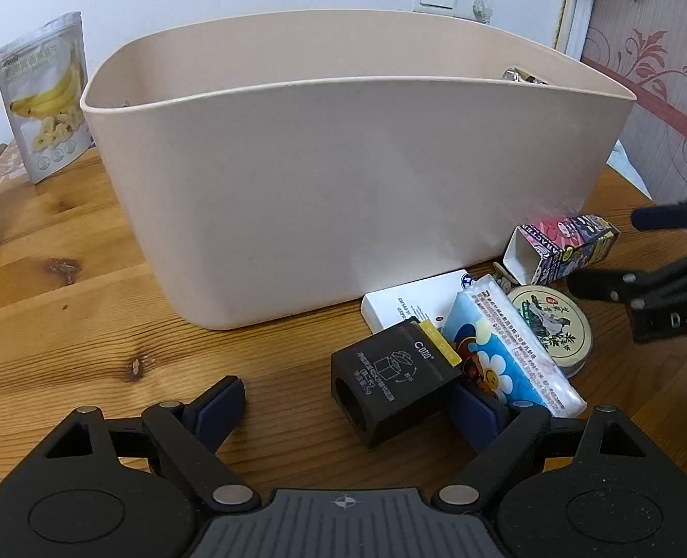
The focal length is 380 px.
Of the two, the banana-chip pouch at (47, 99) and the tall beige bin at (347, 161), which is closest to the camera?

The tall beige bin is closer.

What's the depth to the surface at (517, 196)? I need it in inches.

About 6.7in.

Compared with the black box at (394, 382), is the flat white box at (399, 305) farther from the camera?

Yep.

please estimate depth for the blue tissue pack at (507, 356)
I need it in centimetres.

12.5cm.

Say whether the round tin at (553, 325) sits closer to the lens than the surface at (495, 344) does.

Nope.

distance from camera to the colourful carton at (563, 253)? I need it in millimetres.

I'd say 189mm.

